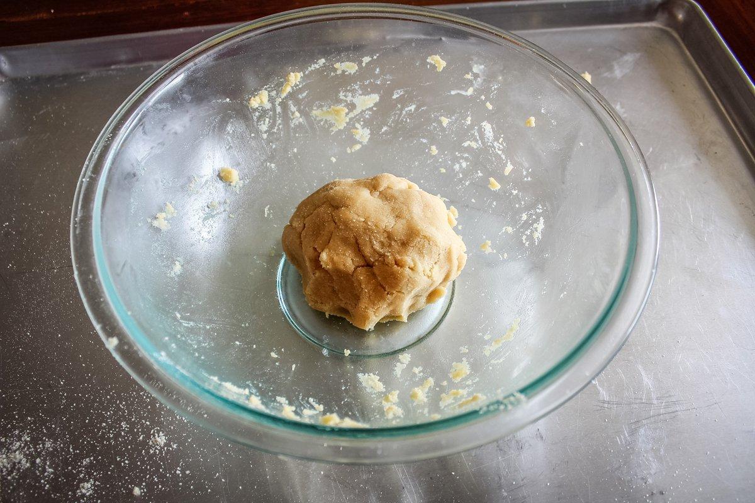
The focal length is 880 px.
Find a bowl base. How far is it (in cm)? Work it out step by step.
Pixel: (347, 332)
Edges: (280, 309), (433, 331)
Size in the image = √((433 - 280)² + (331 - 309)²) = 155 px
Physical size ≈ 8.7 cm
Depth = focal length · physical size / size in the image = 880 · 8.7 / 155 = 49.4 cm
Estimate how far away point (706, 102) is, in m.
0.59
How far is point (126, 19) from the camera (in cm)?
61.2
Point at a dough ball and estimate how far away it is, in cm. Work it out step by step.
Pixel: (373, 249)
Edges: (284, 244), (465, 254)
Size in the image = √((465 - 284)² + (254 - 244)²) = 181 px
Physical size ≈ 9.7 cm
Depth = focal length · physical size / size in the image = 880 · 9.7 / 181 = 47.2 cm
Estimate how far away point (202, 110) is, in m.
0.49
